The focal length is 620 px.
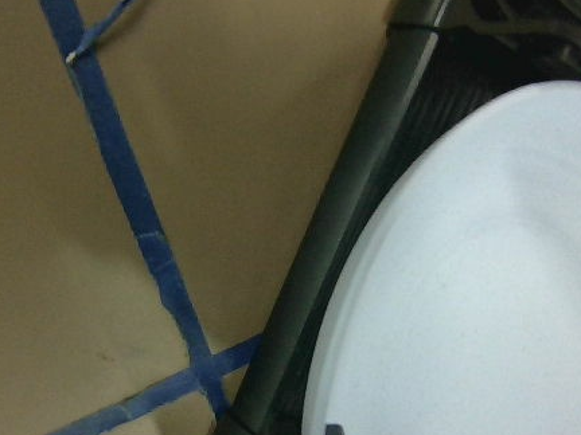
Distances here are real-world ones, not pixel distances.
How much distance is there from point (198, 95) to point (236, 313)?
0.080 metres

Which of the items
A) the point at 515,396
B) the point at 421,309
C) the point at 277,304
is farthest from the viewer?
the point at 277,304

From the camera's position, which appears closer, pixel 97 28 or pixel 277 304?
pixel 97 28

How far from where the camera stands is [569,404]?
0.707 ft

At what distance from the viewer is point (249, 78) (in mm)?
214

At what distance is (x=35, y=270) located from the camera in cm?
19.8

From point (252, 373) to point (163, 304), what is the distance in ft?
0.139

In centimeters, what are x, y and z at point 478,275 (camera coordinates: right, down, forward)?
(5.6, 1.7, 18.8)

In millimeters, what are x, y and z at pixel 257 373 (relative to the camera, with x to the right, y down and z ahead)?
(-12, 57, 226)

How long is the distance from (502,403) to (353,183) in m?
0.086

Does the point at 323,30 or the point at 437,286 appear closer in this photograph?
the point at 437,286

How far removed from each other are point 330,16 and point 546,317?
4.90 inches

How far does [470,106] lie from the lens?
0.739ft

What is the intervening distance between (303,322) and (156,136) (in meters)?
0.082

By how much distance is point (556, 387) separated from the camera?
0.211 meters

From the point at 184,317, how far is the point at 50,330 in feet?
0.151

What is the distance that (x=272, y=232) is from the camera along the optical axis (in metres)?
0.228

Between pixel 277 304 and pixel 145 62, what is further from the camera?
pixel 277 304

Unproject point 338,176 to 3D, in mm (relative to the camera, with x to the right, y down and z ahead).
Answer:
(17, -14, 221)

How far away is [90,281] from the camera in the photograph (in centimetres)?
20.6

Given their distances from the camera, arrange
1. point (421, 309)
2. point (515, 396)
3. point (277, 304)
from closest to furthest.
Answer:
point (421, 309), point (515, 396), point (277, 304)

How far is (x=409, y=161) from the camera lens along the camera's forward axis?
21.9cm

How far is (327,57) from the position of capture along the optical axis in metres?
0.224
